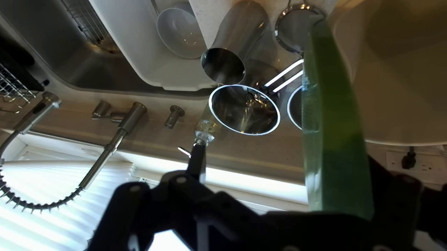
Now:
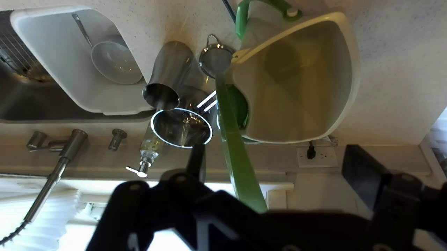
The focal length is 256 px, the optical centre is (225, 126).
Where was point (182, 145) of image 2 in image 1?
[242, 130]
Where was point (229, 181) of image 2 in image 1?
[292, 181]
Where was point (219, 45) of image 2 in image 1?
[304, 5]
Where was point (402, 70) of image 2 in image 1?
out of view
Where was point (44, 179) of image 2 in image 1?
[102, 148]
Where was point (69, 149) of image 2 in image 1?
[128, 121]
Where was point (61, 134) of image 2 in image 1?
[123, 105]
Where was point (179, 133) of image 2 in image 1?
[240, 116]
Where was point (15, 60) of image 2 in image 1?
[90, 30]
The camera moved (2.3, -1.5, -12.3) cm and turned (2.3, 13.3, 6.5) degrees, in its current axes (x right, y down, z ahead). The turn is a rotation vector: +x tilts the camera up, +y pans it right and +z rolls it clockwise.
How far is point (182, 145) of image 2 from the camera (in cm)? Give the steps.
Same point in image 1: (242, 130)
Lens distortion: small
Corrected for the turn = (242, 130) rotated by (-2.3, -13.3, -6.5) degrees = (183, 142)
Shift in y = 142 − 145 = -3 px, too small to triangulate
Depth ≈ 76.1 cm
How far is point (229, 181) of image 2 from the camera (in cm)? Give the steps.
Same point in image 1: (292, 181)
Lens distortion: small
Corrected for the turn = (292, 181) rotated by (-2.3, -13.3, -6.5) degrees = (238, 185)
Shift in x = 238 − 229 = 9 px, too small to triangulate
Depth ≈ 81.0 cm
